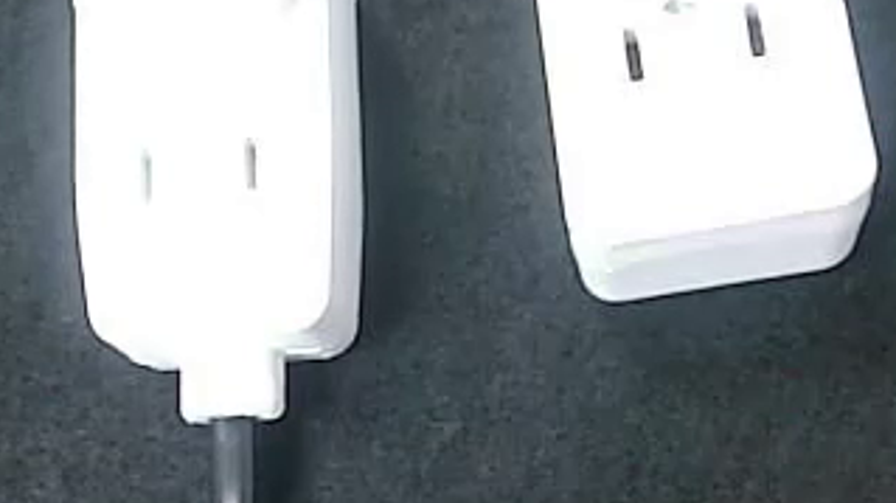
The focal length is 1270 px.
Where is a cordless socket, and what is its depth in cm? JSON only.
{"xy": [706, 46], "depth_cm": 12.8}
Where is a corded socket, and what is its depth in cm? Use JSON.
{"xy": [217, 147], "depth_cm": 13.6}
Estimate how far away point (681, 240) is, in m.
0.13
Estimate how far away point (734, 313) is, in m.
0.14
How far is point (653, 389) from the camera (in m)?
0.14
